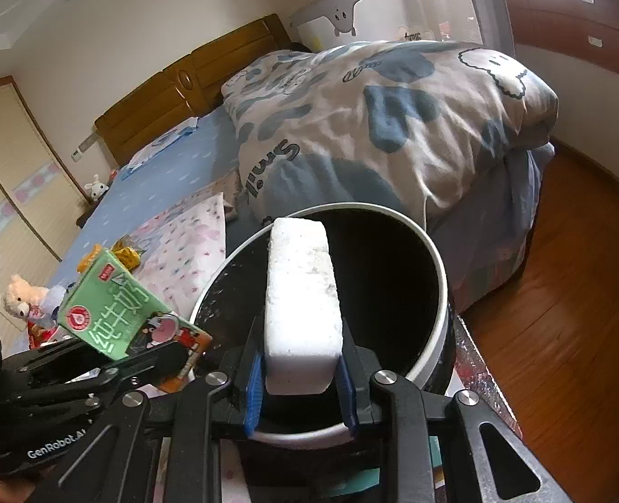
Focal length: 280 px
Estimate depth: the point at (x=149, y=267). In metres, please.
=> That's 0.354 metres.
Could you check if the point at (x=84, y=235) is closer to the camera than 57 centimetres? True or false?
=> false
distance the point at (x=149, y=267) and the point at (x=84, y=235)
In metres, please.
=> I'd say 1.188 metres.
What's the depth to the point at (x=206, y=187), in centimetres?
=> That's 71.6 centimetres.
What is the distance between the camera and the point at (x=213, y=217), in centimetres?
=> The point at (x=213, y=217) sits about 40.0 centimetres away.
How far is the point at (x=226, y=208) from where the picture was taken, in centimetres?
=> Roughly 49.0 centimetres from the viewpoint.
